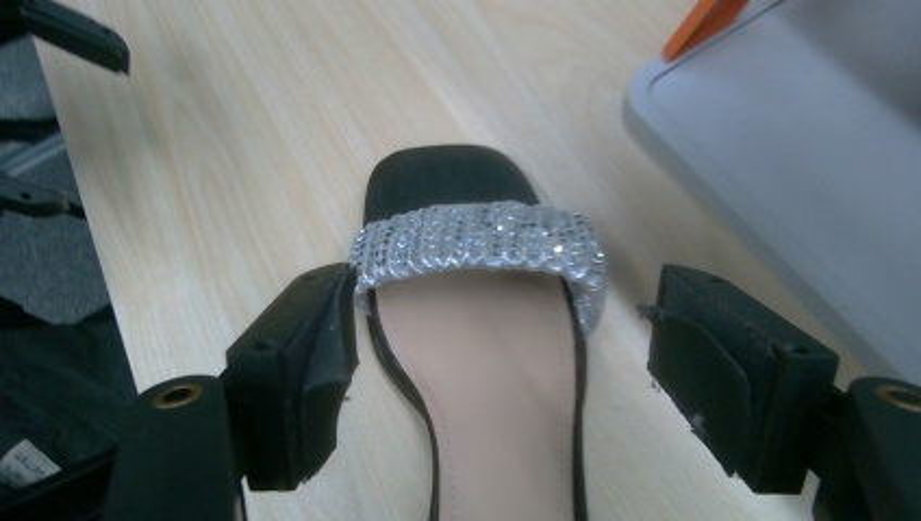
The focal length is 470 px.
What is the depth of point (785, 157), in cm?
20.3
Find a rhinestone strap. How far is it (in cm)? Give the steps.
Pixel: (494, 235)
Opposite edges: (353, 248), (604, 273)
Apparent span = √((604 − 353)² + (273 − 248)²) = 252 px
Physical span ≈ 9.2 cm
Depth = focal length × physical span ÷ apparent span = 470 × 9.2 ÷ 252 = 17.2 cm
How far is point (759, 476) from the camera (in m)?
0.072
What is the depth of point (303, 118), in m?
0.248
